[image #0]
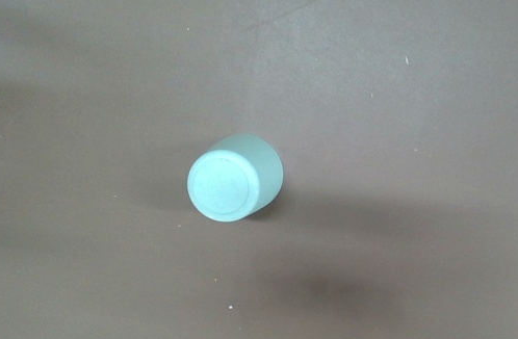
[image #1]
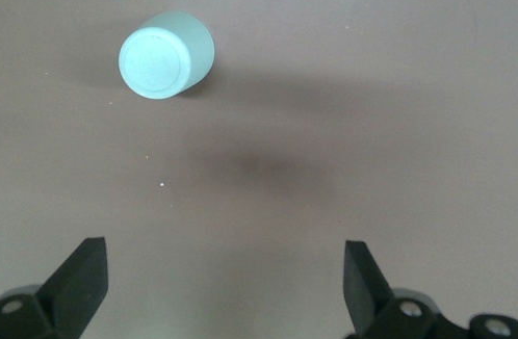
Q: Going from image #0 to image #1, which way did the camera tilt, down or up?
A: Down.
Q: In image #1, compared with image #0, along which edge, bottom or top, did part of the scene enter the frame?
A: Bottom.
